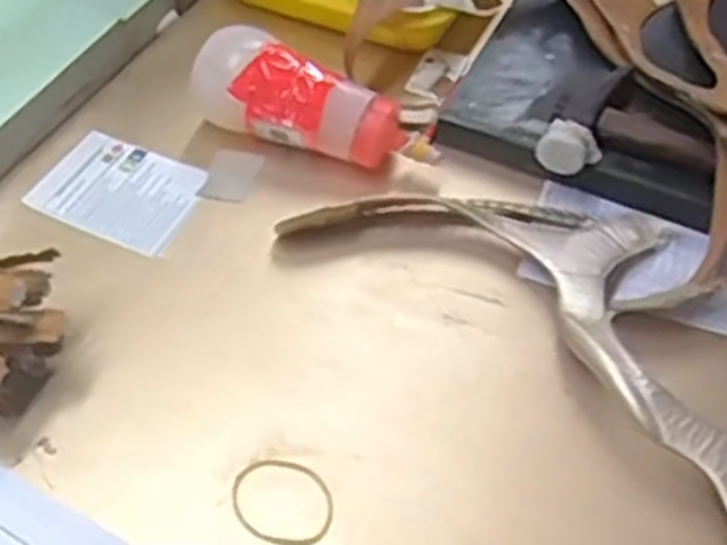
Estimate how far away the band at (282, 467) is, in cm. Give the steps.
Endpoints: (230, 502), (334, 502)
True size ≈ 4.9 cm
Size in pixels = 334 - 230 = 104 px
Focal length ≈ 990 px
Depth = focal length * true size / size in pixels = 990 * 4.9 / 104 = 46.6 cm
